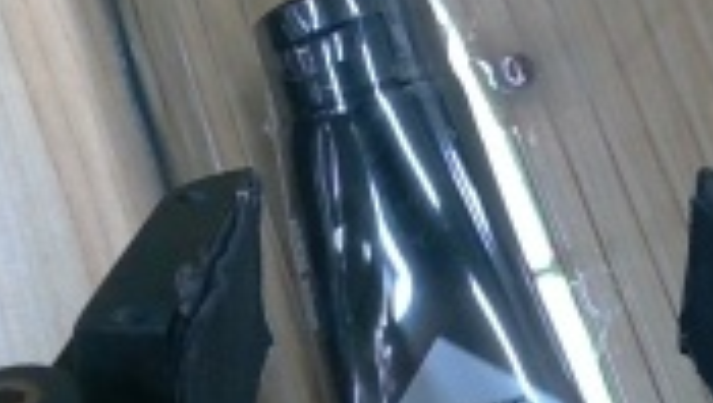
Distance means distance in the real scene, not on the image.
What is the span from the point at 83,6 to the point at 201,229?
0.488 feet

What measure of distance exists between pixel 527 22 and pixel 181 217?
0.144m

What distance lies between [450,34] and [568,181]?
0.149 ft

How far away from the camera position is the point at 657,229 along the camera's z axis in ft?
0.664

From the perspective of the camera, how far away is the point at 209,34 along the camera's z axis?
21.4 cm

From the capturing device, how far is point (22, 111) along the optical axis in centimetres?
21.2

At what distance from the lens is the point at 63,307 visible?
0.203 metres

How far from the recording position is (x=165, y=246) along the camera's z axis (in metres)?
0.084

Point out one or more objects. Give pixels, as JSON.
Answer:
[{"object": "black tube", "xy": [433, 372]}]

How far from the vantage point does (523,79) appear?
0.210 metres

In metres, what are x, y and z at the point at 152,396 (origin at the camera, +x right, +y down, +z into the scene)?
(-0.016, 0.015, 0.071)

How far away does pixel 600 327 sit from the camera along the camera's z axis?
0.198 meters

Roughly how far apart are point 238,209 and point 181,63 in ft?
0.426

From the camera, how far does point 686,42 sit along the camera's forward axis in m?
0.211

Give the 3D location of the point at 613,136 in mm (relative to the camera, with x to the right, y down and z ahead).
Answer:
(61, -15, 207)
